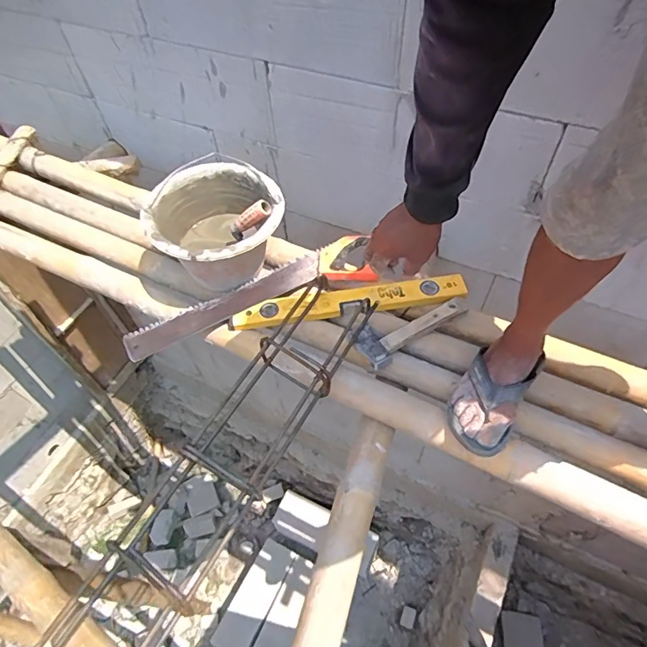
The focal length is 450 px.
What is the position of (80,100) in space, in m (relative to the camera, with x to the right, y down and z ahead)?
(-0.767, -0.704, 1.411)

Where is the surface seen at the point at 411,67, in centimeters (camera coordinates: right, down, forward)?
(16.0, -46.7, 82.0)

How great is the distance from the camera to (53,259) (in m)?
1.077

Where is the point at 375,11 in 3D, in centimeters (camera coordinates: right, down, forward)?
(8.9, -53.5, 76.9)

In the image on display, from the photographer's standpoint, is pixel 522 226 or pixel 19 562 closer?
pixel 19 562

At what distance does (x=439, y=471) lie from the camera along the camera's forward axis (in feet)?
7.603

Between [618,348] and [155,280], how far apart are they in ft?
3.574

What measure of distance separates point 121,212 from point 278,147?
42.0 cm

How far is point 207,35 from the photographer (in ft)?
3.136

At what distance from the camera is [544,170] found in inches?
33.76

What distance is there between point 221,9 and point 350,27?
283 millimetres

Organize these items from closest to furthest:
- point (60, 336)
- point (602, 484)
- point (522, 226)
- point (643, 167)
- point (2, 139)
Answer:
point (643, 167) → point (602, 484) → point (522, 226) → point (2, 139) → point (60, 336)

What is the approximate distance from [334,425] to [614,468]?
2004 mm

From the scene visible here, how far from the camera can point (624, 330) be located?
1046 millimetres

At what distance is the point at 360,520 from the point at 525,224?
0.689 meters

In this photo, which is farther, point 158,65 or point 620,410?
point 158,65

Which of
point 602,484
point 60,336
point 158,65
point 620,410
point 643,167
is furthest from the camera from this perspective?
point 60,336

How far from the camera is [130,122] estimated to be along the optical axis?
1236 millimetres

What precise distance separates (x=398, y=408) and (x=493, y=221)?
1.609ft

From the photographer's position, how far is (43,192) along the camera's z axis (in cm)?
116.1

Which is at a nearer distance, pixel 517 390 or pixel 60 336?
pixel 517 390

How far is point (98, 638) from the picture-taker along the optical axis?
724mm

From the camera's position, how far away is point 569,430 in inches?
30.23
